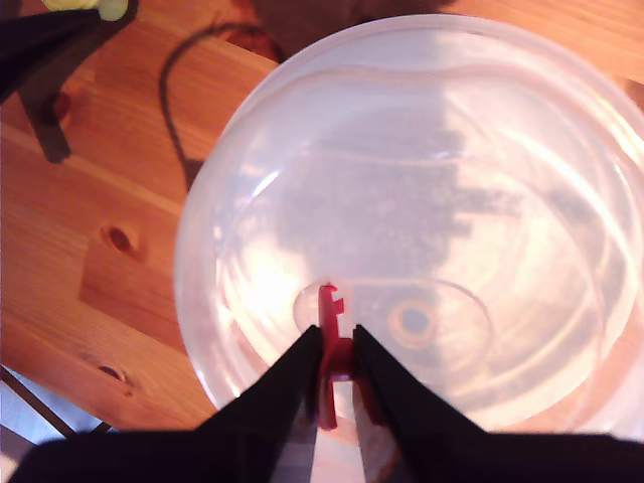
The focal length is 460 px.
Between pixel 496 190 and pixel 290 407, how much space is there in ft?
0.436

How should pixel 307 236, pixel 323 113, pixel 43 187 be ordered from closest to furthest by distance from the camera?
pixel 323 113 < pixel 307 236 < pixel 43 187

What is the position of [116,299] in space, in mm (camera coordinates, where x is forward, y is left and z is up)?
(297, 137, -38)

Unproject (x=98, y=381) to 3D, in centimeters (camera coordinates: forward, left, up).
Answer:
(32.1, 16.0, -9.8)

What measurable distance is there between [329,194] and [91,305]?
200mm

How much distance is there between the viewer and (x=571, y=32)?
0.192 m

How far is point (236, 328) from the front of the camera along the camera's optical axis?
0.218 m

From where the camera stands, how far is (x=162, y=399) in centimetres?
31.0

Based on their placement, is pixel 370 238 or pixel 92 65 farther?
pixel 92 65

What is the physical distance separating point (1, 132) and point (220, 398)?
219mm

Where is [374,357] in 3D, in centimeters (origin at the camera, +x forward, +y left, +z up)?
(10.7, -1.1, -2.7)

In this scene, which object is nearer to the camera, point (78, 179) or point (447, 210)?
point (447, 210)

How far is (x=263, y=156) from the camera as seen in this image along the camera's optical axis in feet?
0.631

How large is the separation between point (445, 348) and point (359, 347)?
4.23 inches

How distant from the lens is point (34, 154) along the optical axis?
0.928 feet

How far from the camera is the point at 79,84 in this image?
261 millimetres

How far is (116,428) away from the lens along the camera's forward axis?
1.079ft

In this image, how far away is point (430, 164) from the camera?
0.603 feet

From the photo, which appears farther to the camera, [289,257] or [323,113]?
[289,257]

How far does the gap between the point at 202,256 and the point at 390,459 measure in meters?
0.148

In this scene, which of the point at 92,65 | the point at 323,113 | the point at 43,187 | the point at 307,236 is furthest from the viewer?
the point at 43,187

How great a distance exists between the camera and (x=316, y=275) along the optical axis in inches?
8.13

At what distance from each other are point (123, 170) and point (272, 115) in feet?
0.430
